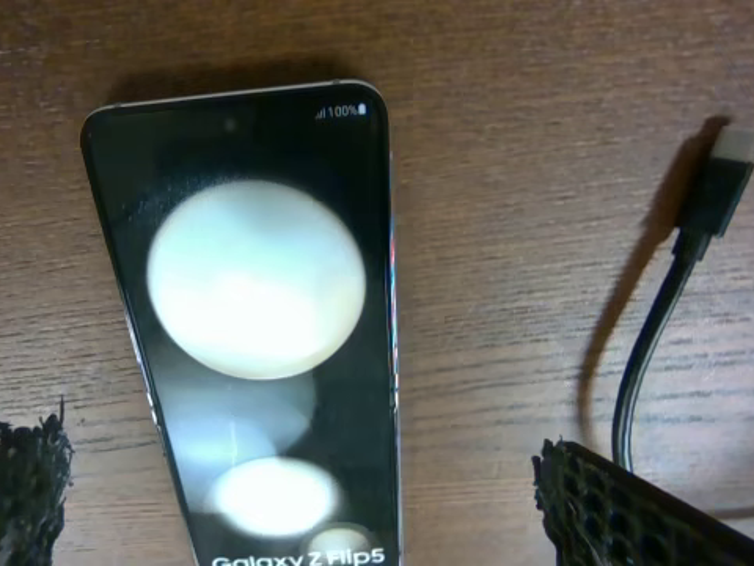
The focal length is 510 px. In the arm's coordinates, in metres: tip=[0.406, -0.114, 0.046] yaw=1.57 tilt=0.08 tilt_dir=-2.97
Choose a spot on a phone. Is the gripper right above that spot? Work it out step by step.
Phone: pixel (241, 175)
Spot straight below the gripper: (312, 345)
Offset right in the picture ≈ -0.017 m
Offset up in the picture ≈ 0.045 m
Picture right, in the arm's axes = (cos(yaw), sin(yaw)) = (cos(1.57), sin(1.57)) = (0.001, 1.000)
Picture up, in the arm's axes = (-sin(yaw), cos(yaw)) = (-1.000, 0.001)
Move = offset right · picture right + offset up · picture up = -0.017 · (0.001, 1.000) + 0.045 · (-1.000, 0.001) = (-0.045, -0.017) m
Goal = tip + move = (0.406, -0.114) + (-0.045, -0.017) = (0.361, -0.131) m
Length of the move = √((-0.045)² + (-0.017)²) = 0.048 m
Lined up (within 0.02 m)? 0.048 ≥ 0.02, so no
